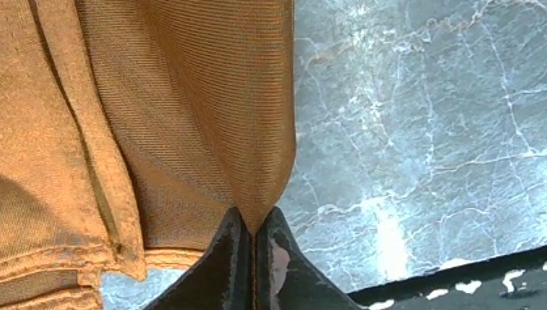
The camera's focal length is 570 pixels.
**Question:** Pixel (68, 15) is how far from the camera?
[A] 0.23 m
[B] 0.14 m
**Answer:** B

**Question:** How far is pixel (68, 15) located from pixel (68, 132)?
[A] 0.02 m
[B] 0.03 m
**Answer:** B

**Question:** depth of pixel (244, 242)
[A] 0.24 m
[B] 0.12 m
**Answer:** B

